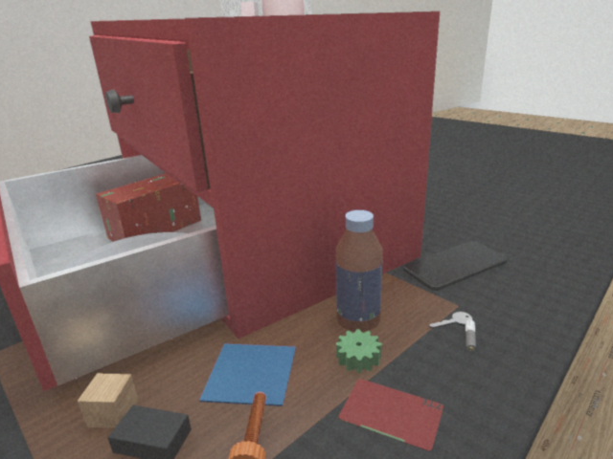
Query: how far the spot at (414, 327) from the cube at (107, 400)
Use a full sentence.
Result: The 3D distance between the spot at (414, 327) and the cube at (107, 400) comes to 326 millimetres.
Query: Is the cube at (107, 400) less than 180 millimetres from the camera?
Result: no
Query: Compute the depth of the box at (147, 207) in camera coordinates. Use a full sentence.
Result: The range from the camera to the box at (147, 207) is 689 millimetres.
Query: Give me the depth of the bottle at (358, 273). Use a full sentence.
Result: The z-distance from the camera to the bottle at (358, 273) is 480 millimetres.
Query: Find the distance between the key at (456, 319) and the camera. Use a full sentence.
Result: The camera sees the key at (456, 319) at a depth of 519 millimetres.
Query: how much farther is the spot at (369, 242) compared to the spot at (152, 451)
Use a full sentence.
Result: The extra depth of the spot at (369, 242) over the spot at (152, 451) is 104 millimetres.
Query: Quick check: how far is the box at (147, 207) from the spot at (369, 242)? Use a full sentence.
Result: From the box at (147, 207) to the spot at (369, 242) it is 380 millimetres.
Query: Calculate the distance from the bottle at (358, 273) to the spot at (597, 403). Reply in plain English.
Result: Straight-line distance, the bottle at (358, 273) to the spot at (597, 403): 1094 millimetres.
